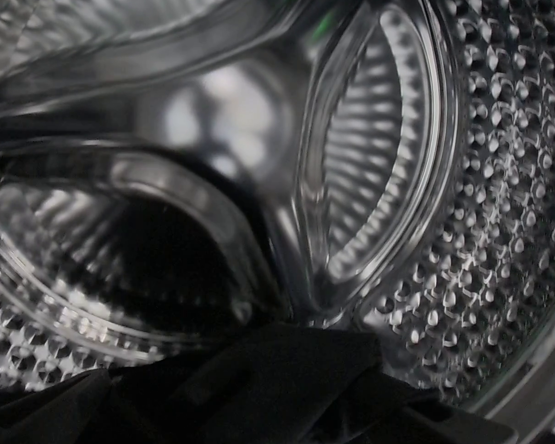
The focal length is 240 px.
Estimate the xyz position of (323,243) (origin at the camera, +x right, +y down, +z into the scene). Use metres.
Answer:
(0.045, 0.020, 0.234)

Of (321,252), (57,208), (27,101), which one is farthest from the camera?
(321,252)

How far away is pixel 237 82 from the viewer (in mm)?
136

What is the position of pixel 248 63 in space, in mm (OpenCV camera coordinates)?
(-13, -98, 133)

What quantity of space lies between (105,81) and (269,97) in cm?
10.2

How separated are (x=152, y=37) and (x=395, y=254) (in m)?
0.306

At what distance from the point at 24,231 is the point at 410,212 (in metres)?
0.388

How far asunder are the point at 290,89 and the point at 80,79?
0.132 metres

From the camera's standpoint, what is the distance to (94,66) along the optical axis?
0.102m

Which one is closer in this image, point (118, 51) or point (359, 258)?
point (118, 51)

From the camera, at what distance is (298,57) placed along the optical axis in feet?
0.468

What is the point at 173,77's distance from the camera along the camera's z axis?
119 mm

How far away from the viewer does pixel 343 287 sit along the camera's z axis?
0.285m

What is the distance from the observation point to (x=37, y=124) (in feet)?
0.330

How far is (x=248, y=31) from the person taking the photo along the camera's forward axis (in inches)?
4.89

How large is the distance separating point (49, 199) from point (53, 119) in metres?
0.064

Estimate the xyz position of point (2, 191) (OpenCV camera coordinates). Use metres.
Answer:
(-0.206, -0.032, 0.106)

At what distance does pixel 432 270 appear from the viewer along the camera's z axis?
24.5 centimetres

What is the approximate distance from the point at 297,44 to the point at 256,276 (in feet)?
0.614

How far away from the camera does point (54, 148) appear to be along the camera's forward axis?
0.112 meters

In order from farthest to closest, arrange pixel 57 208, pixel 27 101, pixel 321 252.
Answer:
1. pixel 321 252
2. pixel 57 208
3. pixel 27 101

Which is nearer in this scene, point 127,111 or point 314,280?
point 127,111

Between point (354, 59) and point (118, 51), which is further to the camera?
point (354, 59)
